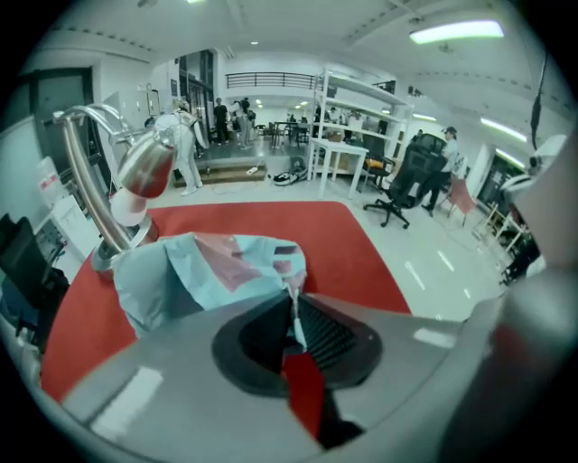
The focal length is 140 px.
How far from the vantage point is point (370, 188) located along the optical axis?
2.419 meters

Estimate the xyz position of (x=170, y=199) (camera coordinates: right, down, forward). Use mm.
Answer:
(-1949, -424, 1760)

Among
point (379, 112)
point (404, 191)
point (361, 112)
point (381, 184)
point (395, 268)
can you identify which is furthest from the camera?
point (361, 112)

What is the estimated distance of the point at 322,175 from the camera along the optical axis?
1.693m

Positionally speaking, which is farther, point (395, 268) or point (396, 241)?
point (396, 241)

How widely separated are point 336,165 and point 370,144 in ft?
2.475

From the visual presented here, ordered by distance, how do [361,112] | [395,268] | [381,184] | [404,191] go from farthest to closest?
1. [361,112]
2. [381,184]
3. [404,191]
4. [395,268]

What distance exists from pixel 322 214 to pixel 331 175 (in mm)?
2736

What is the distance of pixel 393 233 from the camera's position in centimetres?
143.2

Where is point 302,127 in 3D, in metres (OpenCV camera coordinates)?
(0.390, -3.377, 4.062)

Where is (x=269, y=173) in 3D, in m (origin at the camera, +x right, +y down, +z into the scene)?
(-0.424, -1.054, 2.615)

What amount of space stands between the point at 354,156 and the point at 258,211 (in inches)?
112.28

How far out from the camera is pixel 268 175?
2495 mm

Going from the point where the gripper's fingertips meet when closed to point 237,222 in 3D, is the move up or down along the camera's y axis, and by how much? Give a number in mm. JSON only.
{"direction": "up", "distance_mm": 58}

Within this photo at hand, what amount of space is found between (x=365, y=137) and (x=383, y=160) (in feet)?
3.427

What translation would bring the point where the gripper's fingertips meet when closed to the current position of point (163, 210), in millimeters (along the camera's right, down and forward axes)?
(-301, -89, 136)

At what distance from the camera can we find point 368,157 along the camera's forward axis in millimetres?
1940

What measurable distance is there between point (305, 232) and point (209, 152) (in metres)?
4.238

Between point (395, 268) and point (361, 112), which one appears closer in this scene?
point (395, 268)

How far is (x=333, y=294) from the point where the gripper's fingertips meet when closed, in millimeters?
57

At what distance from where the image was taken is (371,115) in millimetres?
2118

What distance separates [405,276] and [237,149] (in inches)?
164.02

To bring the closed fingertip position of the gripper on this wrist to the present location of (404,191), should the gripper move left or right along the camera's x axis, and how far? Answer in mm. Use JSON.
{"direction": "right", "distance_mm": 1225}

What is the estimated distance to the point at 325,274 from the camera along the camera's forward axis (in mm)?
162

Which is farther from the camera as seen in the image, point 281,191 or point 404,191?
point 281,191

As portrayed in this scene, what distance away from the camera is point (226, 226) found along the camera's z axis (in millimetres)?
220

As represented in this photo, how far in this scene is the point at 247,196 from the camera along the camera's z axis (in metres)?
1.872
